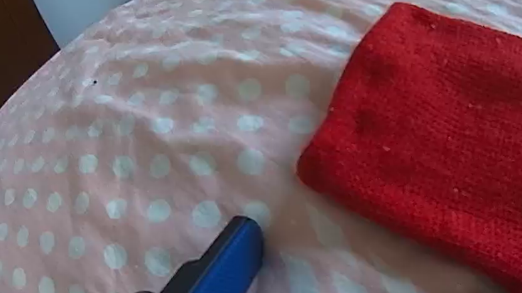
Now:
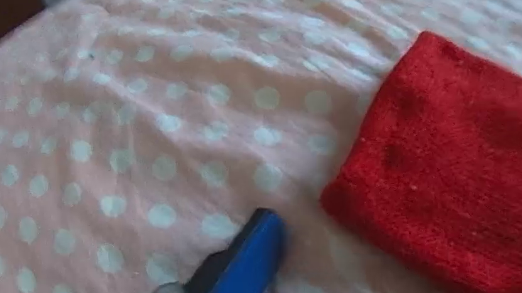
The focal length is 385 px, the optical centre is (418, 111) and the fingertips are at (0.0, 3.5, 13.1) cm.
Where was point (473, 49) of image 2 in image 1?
[450, 13]
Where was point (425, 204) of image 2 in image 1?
[401, 165]
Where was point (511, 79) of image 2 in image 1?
[489, 34]
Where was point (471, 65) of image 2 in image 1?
[445, 27]
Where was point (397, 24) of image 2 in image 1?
[373, 2]
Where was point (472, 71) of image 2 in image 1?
[447, 33]
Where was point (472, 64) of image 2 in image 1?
[446, 26]
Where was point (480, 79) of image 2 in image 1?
[455, 39]
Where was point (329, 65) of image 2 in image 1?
[305, 49]
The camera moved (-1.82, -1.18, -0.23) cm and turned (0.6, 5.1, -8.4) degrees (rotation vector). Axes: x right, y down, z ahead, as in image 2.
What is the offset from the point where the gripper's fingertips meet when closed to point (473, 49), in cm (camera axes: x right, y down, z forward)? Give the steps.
In image 1: (450, 13)
Lens distortion: small
Without the rotation = (450, 13) rotated by (-0.6, -5.1, 8.4) degrees = (429, 21)
Parallax in x = 429 - 473 = -44 px
Pixels from centre = 429 - 418 = 11 px
Depth = (focal length × move right - pixels from centre × move ahead) / parallax = (385 × (-1.82) - 11 × (-0.23)) / (-44) = (-700.7 - (-2.53)) / (-44) = -698.17 / (-44) = 15.9 cm
Right of the camera = (x - centre x) × depth / focal length = (473 - 418) × 15.9 / 385 = 2.3 cm
Down from the camera = (y - centre y) × depth / focal length = (49 - 111) × 15.9 / 385 = -2.6 cm
From the fingertips = (right, down, depth) - fingertips = (2.3, -2.6, 15.9) - (0.0, 3.5, 13.1) = (2.3, -6.1, 2.8) cm
Is that point where the fingertips would close? no
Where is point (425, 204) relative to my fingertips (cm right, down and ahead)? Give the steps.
In image 1: (401, 165)
Lens distortion: small
Without the rotation = (401, 165) rotated by (-0.6, -5.1, 8.4) degrees = (358, 164)
Parallax in x = 358 - 425 = -67 px
Pixels from centre = 358 - 418 = -60 px
Depth = (focal length × move right - pixels from centre × move ahead) / parallax = (385 × (-1.82) - (-60) × (-0.23)) / (-67) = (-700.7 - 13.8) / (-67) = -714.5 / (-67) = 10.7 cm
Right of the camera = (x - centre x) × depth / focal length = (425 - 418) × 10.7 / 385 = 0.2 cm
Down from the camera = (y - centre y) × depth / focal length = (204 - 111) × 10.7 / 385 = 2.6 cm
From the fingertips = (right, down, depth) - fingertips = (0.2, 2.6, 10.7) - (0.0, 3.5, 13.1) = (0.2, -0.9, -2.4) cm
Is that point where the fingertips would close? maybe
